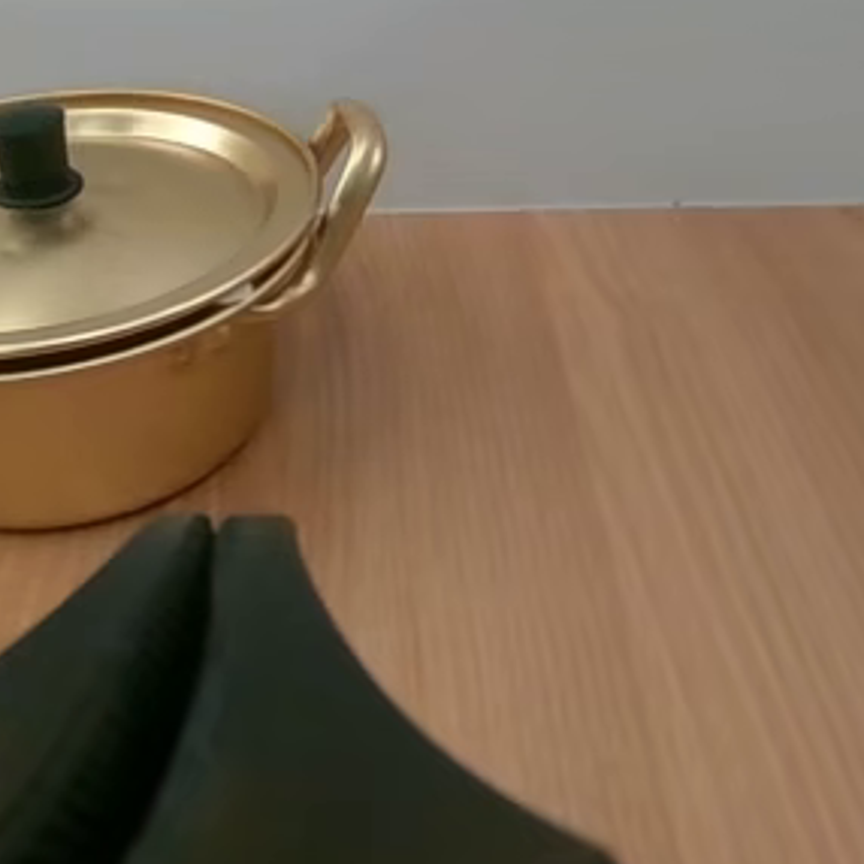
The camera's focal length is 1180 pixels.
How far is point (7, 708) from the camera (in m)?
0.076
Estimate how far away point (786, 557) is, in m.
0.319
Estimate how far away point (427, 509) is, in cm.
34.0
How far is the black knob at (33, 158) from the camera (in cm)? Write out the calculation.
True span ≈ 3.1 cm
Edge pixels: (29, 103), (37, 209)
Span in the image = √((37 - 29)² + (209 - 103)²) = 106 px
Distance = focal length · true span / span in the image = 1180 · 3.1 / 106 = 34.5 cm
